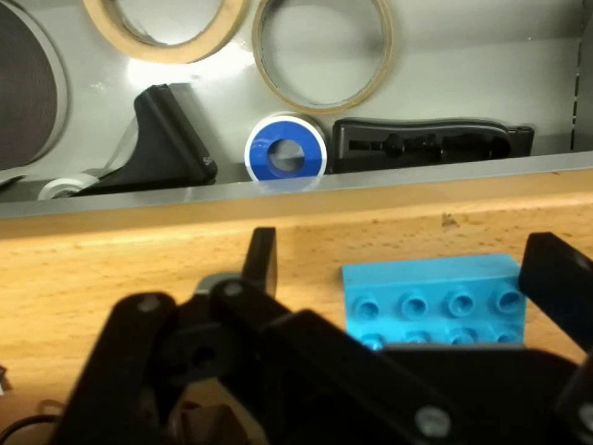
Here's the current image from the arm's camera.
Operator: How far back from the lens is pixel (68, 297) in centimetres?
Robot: 20.2 cm
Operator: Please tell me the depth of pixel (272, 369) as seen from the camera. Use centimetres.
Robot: 9.5 cm
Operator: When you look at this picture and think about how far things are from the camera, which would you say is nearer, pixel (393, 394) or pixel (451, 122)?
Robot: Pixel (393, 394)
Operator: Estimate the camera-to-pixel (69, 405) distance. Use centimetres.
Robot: 7.9 cm
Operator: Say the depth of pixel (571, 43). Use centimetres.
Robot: 30.4 cm
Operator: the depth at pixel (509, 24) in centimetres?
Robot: 30.4 cm
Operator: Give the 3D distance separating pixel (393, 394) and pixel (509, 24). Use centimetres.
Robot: 31.3 cm
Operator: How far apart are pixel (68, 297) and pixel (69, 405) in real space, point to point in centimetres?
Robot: 13.7 cm
